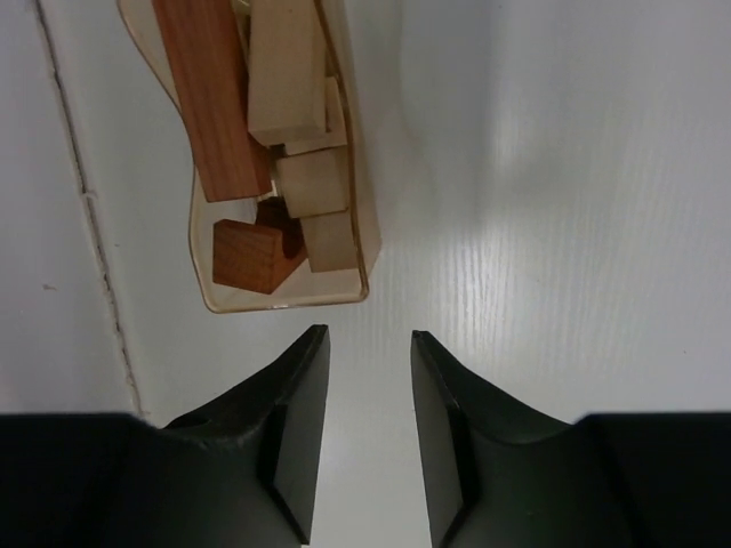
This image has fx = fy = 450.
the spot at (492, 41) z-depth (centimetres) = 21
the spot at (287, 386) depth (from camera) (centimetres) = 10
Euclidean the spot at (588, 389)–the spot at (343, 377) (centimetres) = 15
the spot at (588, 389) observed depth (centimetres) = 26
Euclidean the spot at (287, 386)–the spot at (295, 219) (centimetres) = 14
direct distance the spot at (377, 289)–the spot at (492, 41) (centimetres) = 14
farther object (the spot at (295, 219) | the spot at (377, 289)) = spot at (377, 289)
